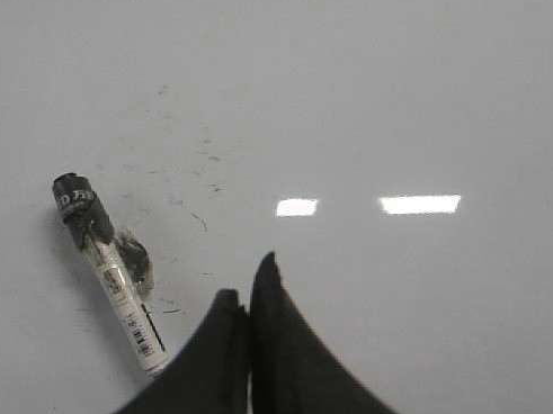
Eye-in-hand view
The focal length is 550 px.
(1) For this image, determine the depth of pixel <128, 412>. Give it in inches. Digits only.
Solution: 2.7
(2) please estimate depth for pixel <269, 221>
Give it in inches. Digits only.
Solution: 12.8
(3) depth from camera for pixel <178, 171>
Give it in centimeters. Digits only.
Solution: 32.2
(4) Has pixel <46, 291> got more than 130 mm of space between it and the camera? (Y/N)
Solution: Y
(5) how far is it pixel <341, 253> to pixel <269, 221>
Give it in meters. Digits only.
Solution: 0.046
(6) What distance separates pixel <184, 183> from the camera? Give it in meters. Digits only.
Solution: 0.322
